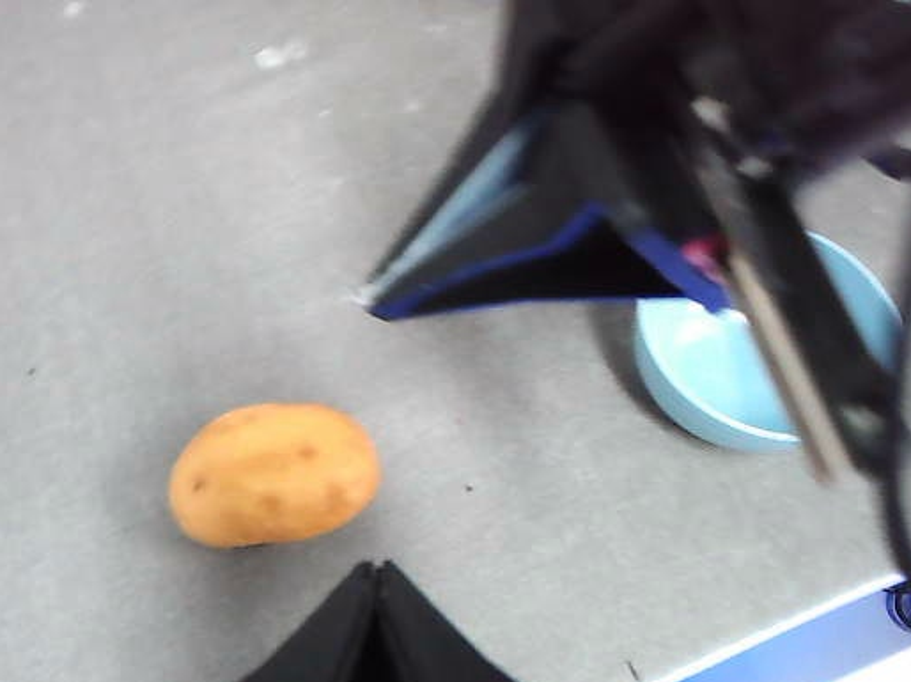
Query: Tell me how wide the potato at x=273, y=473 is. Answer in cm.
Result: 6.0 centimetres
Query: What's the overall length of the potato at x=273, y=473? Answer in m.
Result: 0.090 metres
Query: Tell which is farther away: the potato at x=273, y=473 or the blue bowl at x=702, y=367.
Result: the blue bowl
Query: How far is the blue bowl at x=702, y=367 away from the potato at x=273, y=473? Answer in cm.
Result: 23.7 centimetres
